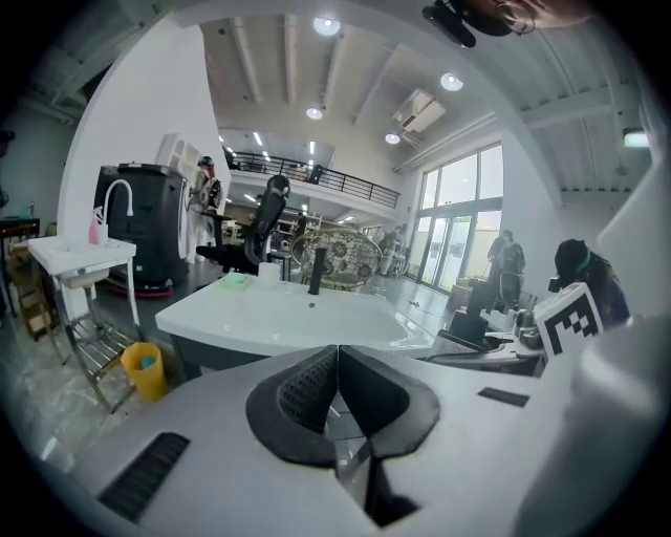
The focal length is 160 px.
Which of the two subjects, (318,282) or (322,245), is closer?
(318,282)

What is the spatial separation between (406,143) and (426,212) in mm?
2985

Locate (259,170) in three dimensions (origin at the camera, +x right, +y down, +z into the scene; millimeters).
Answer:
(-2858, -3590, 4984)

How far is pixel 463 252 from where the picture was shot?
140.59 inches

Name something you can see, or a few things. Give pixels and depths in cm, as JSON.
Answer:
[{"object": "sink", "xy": [283, 315], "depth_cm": 39.3}]

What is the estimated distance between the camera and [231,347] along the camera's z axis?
0.248m

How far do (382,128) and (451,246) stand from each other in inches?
188.81

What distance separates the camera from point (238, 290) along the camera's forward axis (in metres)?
0.460

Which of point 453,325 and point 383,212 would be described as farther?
point 383,212

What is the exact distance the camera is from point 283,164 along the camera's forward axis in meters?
5.047

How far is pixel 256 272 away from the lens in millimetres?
1238

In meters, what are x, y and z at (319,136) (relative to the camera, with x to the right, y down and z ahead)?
(-0.638, -4.716, 4.751)

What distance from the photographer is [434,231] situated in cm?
462.0

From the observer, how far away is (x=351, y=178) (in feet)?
18.410

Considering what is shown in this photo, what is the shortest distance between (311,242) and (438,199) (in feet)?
18.301

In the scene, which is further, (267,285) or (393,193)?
(393,193)

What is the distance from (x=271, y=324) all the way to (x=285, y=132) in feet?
21.803

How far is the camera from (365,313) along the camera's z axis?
1.735 ft
